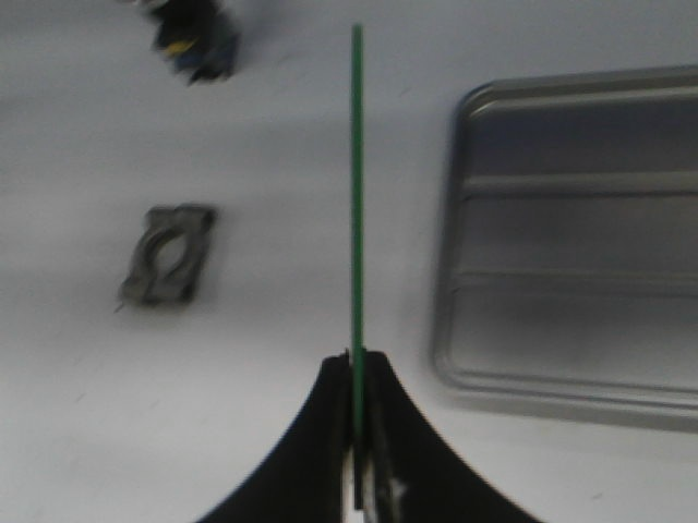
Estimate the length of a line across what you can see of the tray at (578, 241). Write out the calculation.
Real span: about 15.9 cm
Edge pixels: (563, 75), (563, 417)
Span in pixels = 417 - 75 = 342 px
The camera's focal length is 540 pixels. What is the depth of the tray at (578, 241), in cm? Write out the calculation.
Depth = focal length * real span / span in pixels = 540 * 15.9 / 342 = 25.1 cm
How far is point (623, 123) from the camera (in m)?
0.253
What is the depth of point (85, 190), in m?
0.348
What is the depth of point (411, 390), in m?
0.244
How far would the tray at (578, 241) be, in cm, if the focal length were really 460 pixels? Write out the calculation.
Depth = focal length * real span / span in pixels = 460 * 15.9 / 342 = 21.4 cm
